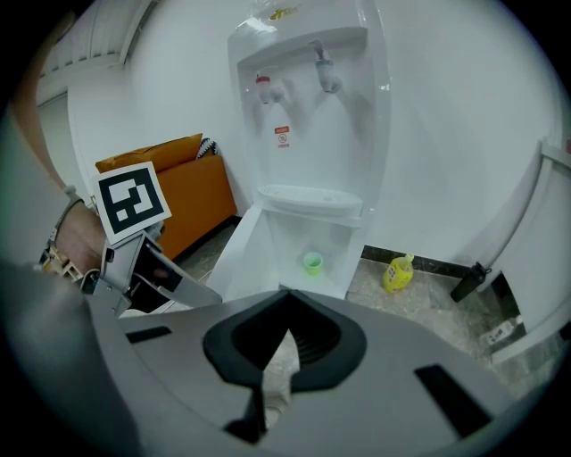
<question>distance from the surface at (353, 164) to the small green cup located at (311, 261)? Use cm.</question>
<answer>~38.6cm</answer>
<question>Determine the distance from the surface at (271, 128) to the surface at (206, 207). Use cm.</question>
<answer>~62.0cm</answer>
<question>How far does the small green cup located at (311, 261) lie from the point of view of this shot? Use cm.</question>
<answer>~51.2cm</answer>
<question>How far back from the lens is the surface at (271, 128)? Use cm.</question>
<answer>~25.1cm</answer>
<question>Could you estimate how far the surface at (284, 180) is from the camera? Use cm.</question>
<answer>~31.3cm</answer>
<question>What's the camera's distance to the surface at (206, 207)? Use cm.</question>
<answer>~68.4cm</answer>
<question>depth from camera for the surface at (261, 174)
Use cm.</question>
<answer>~31.3cm</answer>
